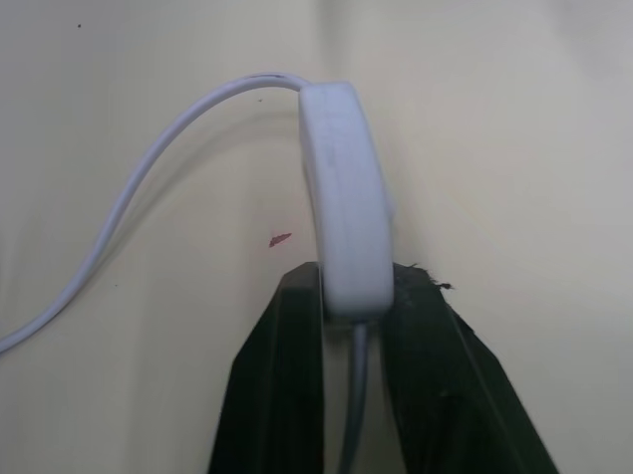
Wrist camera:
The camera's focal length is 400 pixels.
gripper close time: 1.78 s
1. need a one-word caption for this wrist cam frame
Gripping
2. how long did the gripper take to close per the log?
The gripper took 1.78 s to close.
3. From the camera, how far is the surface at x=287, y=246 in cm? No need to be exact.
11 centimetres
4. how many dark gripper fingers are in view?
Two
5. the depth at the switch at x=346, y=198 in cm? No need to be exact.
8 centimetres
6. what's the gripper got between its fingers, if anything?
It has one end of a white plastic piece with a cord between its fingers.
